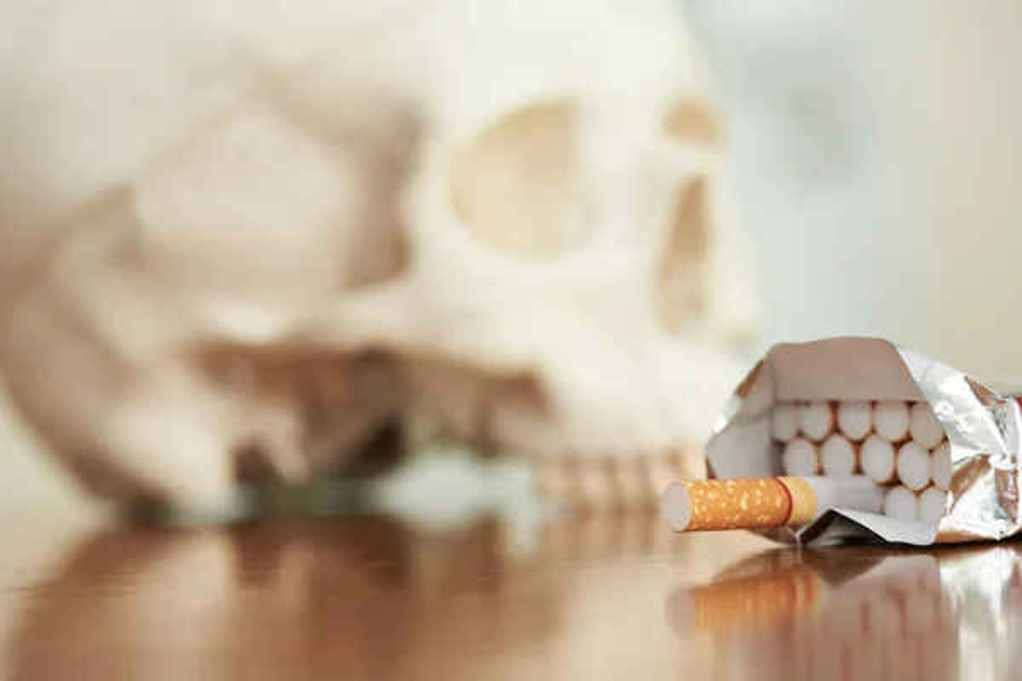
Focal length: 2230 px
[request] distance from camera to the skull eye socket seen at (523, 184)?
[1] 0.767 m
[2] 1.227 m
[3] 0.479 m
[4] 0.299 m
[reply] 3
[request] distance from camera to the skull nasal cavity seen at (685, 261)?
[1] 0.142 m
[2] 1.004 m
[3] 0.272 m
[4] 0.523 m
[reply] 4
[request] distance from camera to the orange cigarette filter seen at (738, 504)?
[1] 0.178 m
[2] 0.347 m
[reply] 2
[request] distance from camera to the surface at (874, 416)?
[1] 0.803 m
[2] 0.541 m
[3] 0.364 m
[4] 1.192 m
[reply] 3
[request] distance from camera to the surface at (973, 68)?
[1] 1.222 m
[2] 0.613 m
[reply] 2
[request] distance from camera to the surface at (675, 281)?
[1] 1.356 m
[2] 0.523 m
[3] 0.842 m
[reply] 2
